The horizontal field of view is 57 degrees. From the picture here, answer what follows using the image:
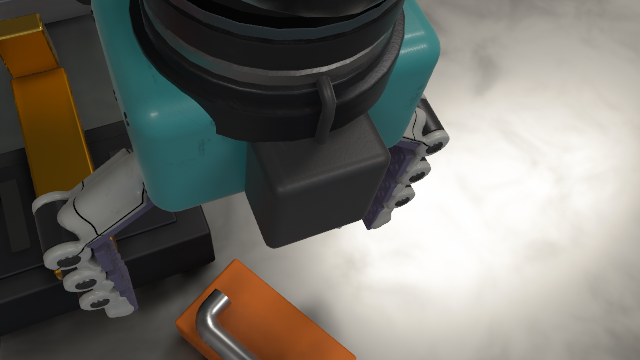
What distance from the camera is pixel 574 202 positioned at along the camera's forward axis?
1.352 ft

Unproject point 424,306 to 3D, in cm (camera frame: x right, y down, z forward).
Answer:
(6.4, 7.8, 36.6)

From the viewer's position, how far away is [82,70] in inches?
16.89

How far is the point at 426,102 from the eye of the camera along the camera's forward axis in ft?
0.804

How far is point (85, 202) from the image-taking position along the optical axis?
19.3 cm

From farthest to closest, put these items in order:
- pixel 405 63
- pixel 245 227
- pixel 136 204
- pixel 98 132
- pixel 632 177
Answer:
pixel 632 177
pixel 245 227
pixel 98 132
pixel 136 204
pixel 405 63

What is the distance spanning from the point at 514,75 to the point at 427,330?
219 millimetres

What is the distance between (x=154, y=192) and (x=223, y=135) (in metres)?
0.032

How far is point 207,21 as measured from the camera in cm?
11.7

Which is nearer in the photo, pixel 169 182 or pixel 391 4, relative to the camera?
pixel 391 4

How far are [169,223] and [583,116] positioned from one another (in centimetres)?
31.6

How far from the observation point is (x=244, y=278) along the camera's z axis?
0.339m

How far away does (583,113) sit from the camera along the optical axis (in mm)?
451

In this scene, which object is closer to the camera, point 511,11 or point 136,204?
point 136,204

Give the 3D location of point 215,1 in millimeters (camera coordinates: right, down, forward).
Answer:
(-20, -35, 116)

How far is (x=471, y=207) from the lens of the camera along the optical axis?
1.322 feet

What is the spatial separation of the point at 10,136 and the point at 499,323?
1.117ft

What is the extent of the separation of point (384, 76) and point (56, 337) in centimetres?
28.0

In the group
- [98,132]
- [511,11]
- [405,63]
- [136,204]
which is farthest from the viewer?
[511,11]

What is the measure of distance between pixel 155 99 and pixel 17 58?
25.1 cm

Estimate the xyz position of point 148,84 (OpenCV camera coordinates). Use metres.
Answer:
(-0.039, -0.022, 0.135)

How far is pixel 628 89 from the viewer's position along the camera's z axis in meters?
0.466
